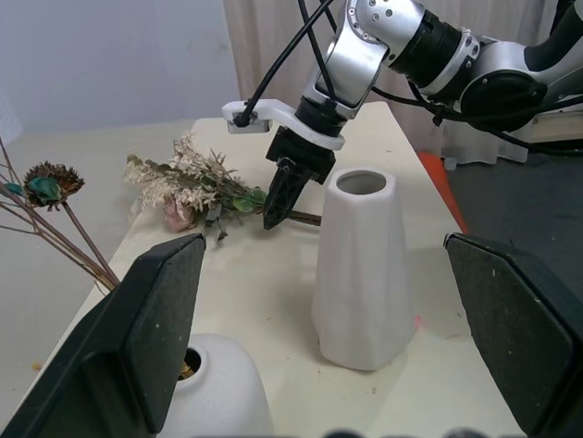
Estimate the camera's range to the point at <282, 271>. In mm, please. No need to be exact. Just the number.
364
what is distance of the point at <128, 329> to the camera
In mm, please. No need to be exact. Just the number.
61
Can you measure the point at <128, 329> to the point at <298, 419>? In mm, please. No need to be exact. Just the number.
224
What's the z-distance of the point at <249, 326> from the camera? In mm, please. No need to be exact. Just the number.
314
Work out whether the point at <463, 33> or the point at <298, 419> is the more distant one.
point at <463, 33>
Looking at this photo, what's the depth of the point at <338, 340>? In mm, please. No need to be exact. Just the number.
260
